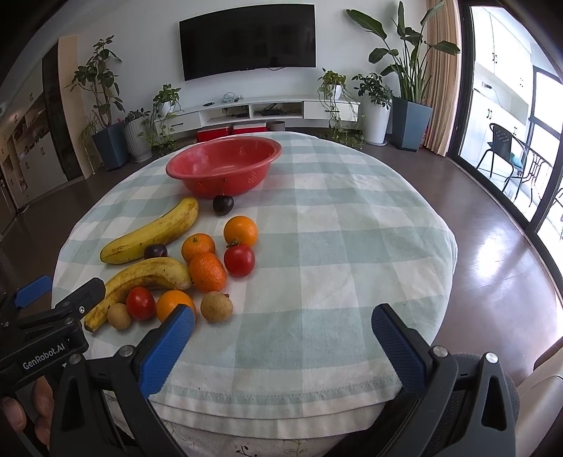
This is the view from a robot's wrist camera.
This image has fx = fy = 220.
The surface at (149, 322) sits 17.3 cm from the camera.
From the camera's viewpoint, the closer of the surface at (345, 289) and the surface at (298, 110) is the surface at (345, 289).
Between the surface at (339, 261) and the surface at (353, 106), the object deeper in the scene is the surface at (353, 106).
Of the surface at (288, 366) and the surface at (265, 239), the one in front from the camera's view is the surface at (288, 366).
